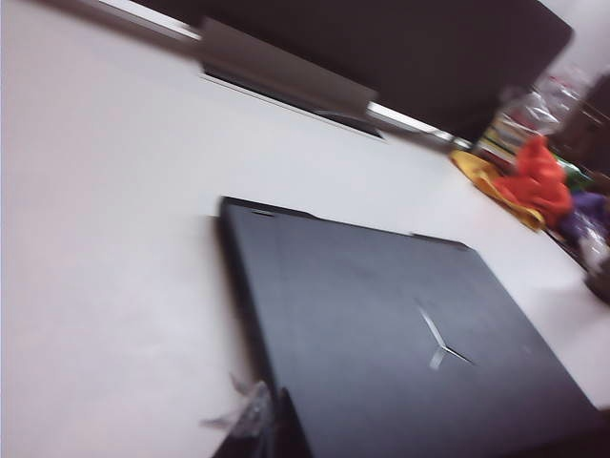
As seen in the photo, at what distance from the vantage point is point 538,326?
0.569m

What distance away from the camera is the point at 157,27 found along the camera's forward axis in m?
0.707

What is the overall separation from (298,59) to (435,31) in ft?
0.912

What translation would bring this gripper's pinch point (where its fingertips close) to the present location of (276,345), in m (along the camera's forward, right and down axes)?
(0.206, -0.016, 0.042)

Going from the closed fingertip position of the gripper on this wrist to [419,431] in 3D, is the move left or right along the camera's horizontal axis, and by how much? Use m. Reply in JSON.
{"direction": "right", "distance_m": 0.084}

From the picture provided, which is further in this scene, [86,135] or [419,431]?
[86,135]

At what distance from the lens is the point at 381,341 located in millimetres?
359

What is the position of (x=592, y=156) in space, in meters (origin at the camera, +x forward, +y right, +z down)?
(1.018, 0.654, -0.174)

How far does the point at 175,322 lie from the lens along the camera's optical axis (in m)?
0.299

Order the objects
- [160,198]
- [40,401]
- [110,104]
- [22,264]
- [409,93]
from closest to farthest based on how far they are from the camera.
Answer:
[40,401] → [22,264] → [160,198] → [110,104] → [409,93]

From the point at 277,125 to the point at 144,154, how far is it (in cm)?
26.2

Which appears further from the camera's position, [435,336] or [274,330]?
[435,336]

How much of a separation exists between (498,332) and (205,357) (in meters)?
0.318

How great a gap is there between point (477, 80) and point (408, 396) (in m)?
0.826

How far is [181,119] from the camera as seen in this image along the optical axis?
51.8 cm

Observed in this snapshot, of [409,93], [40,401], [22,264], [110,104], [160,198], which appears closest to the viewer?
[40,401]

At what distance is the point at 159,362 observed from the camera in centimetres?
27.2

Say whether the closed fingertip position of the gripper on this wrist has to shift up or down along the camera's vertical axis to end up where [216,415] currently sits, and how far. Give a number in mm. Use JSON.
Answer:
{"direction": "down", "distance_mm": 75}

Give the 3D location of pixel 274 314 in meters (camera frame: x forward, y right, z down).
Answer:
(0.321, -0.029, 0.062)

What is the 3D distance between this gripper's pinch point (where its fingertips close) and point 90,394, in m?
0.190

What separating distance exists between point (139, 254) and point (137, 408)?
0.402 ft

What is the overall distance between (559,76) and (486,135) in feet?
0.683

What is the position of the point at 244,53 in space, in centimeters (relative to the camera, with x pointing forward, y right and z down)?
(74.7, -11.8, -30.3)

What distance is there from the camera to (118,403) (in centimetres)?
24.2

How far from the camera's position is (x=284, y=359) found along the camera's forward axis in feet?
0.969

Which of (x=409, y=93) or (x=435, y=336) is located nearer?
(x=435, y=336)

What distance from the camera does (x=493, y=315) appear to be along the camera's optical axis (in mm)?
484
